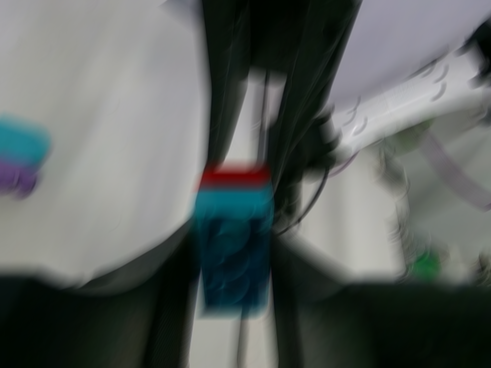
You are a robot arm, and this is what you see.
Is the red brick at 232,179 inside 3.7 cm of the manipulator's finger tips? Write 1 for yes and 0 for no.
1
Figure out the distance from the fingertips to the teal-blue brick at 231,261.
2.6 cm
